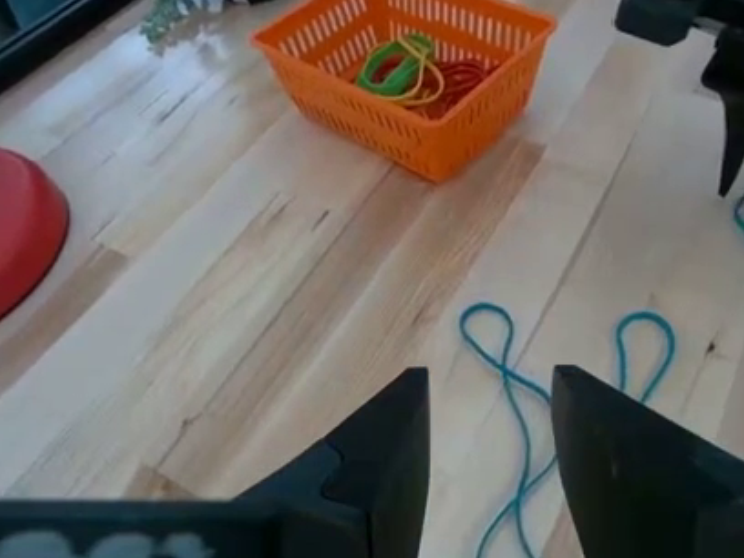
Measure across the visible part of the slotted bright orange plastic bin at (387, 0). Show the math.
True size ≈ 16.3 cm
Edge pixels: (277, 20), (522, 110)
Size in the image = √((522 - 277)² + (110 - 20)²) = 261 px
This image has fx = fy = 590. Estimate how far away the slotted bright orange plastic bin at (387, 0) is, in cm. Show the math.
Depth = focal length × true size / size in the image = 590 × 16.3 / 261 = 36.8 cm
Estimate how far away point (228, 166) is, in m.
0.37
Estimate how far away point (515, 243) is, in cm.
31.7
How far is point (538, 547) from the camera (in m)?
0.23
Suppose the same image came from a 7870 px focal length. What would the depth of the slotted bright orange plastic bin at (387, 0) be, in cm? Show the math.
Depth = focal length × true size / size in the image = 7870 × 16.3 / 261 = 491.5 cm
